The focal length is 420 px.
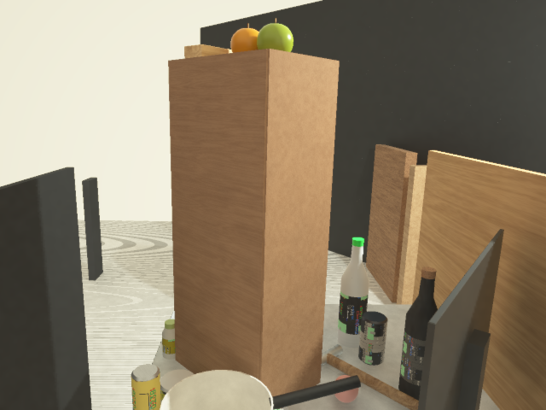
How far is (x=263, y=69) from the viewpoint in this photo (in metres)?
0.722

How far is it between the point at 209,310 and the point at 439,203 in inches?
29.40

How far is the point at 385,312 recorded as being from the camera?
4.506 ft

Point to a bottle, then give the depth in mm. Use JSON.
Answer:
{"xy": [169, 340], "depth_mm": 1068}

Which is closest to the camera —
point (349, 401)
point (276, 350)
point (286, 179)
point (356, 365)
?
point (286, 179)

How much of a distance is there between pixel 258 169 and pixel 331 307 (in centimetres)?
78.5

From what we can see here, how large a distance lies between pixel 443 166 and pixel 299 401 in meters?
0.795

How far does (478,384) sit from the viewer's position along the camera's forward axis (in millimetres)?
666

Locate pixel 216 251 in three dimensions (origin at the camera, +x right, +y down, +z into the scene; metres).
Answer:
(-0.120, 0.098, 0.889)

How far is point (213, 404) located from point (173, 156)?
0.537m

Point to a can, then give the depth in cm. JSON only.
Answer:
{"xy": [373, 337], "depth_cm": 105.9}

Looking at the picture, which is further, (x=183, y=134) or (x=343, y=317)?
(x=343, y=317)

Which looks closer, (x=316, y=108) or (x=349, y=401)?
(x=316, y=108)

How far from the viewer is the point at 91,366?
2.352 metres

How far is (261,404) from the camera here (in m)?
0.817

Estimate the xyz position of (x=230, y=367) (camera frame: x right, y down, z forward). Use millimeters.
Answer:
(-91, 351, 909)

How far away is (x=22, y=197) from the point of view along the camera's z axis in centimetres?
101.2

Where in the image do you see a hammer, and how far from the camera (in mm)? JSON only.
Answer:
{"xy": [367, 378], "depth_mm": 988}

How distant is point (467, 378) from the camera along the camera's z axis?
0.675 metres

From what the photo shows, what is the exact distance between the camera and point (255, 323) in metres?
0.829
